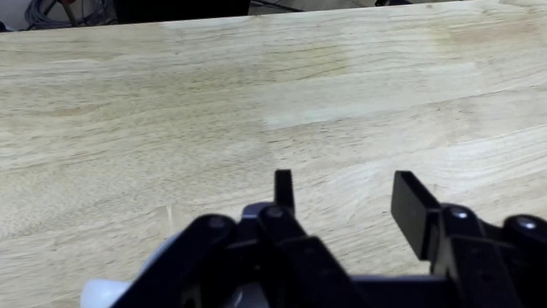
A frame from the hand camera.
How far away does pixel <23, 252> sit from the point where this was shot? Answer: 10.9 in.
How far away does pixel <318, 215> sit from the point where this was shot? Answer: 13.2 in.
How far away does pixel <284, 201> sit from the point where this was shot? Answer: 5.3 in.
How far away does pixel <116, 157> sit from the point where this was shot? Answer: 12.5 in.
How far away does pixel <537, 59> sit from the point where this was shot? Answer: 19.1 in.
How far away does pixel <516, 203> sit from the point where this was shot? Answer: 15.3 in.
